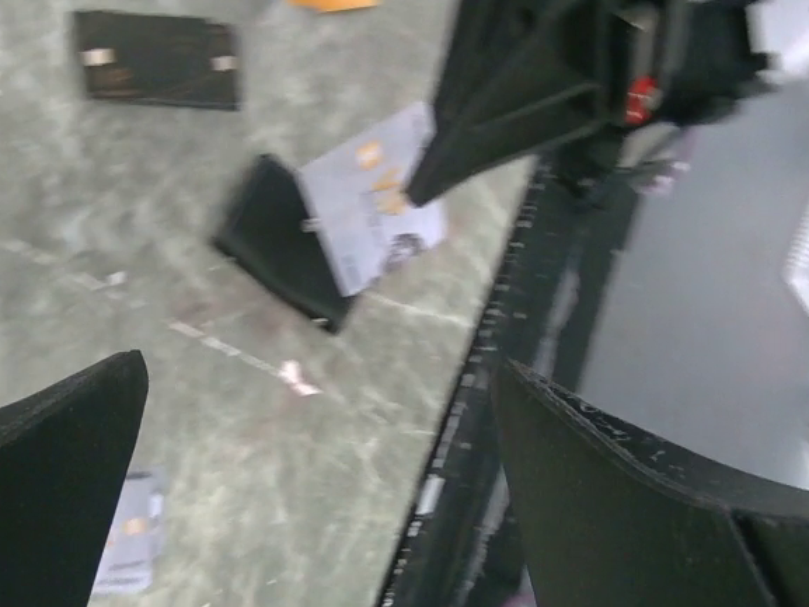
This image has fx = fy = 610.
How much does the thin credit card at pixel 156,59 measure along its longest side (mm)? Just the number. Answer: 98
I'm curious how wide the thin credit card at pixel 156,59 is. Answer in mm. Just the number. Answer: 58
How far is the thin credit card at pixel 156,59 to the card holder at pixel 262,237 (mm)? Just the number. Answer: 128
